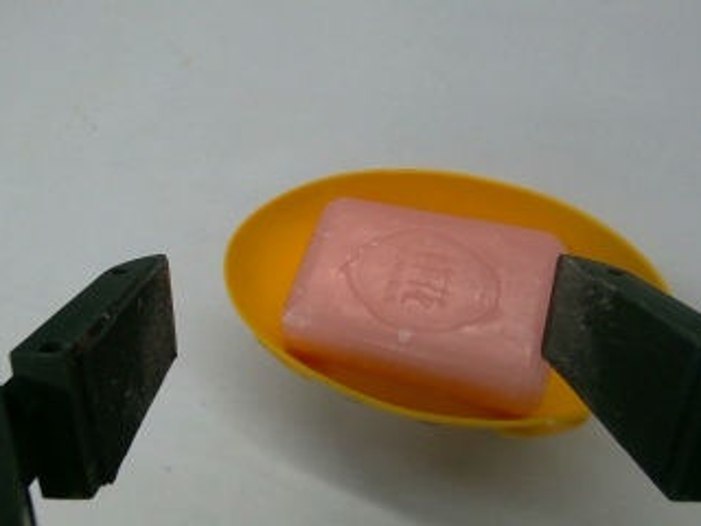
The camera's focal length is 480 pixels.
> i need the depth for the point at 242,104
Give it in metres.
The depth is 0.268m.
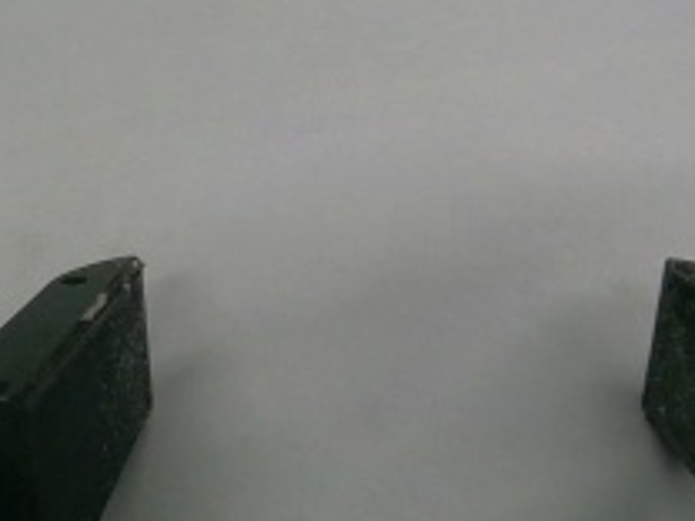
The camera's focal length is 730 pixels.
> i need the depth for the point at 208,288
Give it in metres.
The depth is 0.119m.
